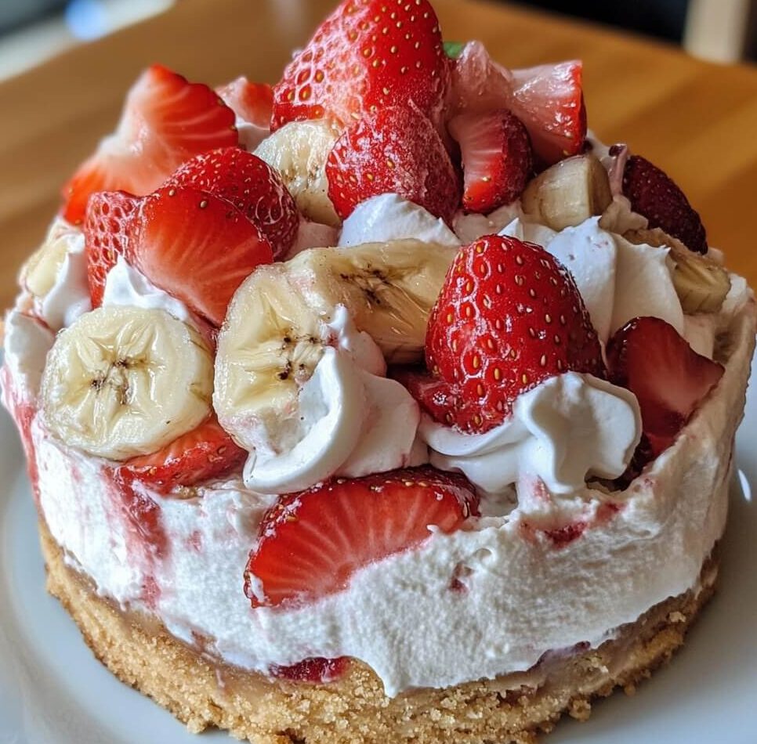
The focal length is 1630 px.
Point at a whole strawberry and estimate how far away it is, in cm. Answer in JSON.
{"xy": [505, 330], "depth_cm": 25.4}
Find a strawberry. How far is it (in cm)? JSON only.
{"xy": [349, 531], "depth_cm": 25.4}
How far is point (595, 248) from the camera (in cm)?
28.0
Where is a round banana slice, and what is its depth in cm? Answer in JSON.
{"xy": [265, 357], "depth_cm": 26.1}
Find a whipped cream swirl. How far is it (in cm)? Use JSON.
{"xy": [546, 438], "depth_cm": 25.2}
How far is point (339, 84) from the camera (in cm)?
30.6
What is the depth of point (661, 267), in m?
0.283
